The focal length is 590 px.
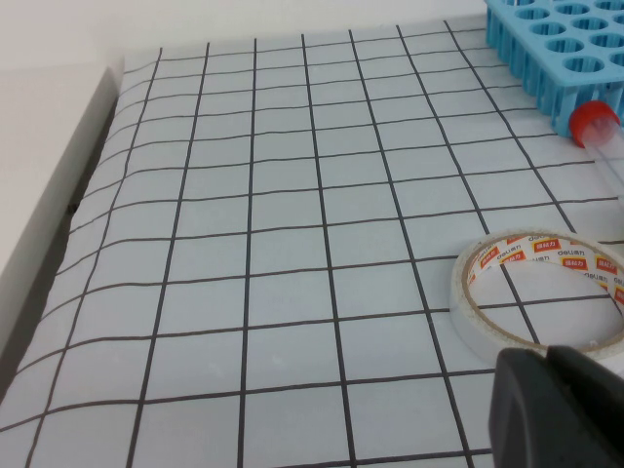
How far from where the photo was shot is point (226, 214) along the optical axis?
0.39 meters

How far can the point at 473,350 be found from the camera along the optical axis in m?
0.29

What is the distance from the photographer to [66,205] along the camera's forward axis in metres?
0.48

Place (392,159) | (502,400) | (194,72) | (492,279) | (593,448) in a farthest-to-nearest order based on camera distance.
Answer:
(194,72) > (392,159) > (492,279) > (502,400) > (593,448)

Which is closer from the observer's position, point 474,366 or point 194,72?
point 474,366

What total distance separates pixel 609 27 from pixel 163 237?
0.36 metres

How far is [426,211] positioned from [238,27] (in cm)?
33.5

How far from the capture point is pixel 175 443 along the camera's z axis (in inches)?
10.40

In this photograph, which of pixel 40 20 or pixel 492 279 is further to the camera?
pixel 40 20

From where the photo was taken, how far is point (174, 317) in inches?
12.70

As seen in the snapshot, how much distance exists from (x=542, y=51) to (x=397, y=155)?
12.9 cm

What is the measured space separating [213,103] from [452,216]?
24.6cm

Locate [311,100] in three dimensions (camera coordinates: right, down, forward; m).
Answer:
(-0.002, -0.118, 0.507)

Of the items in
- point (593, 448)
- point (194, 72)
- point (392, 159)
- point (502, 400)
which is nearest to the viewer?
point (593, 448)

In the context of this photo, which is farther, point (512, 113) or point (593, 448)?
point (512, 113)

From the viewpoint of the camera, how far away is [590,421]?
0.278 ft

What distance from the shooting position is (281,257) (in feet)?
1.17

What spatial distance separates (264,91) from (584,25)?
266 mm

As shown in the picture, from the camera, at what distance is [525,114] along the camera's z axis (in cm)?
46.6

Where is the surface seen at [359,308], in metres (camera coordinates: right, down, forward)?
(0.024, 0.037, 0.320)

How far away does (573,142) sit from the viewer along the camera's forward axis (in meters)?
0.43

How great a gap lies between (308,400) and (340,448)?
0.094ft

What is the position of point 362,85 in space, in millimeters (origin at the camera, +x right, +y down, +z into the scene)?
(42, -136, 523)
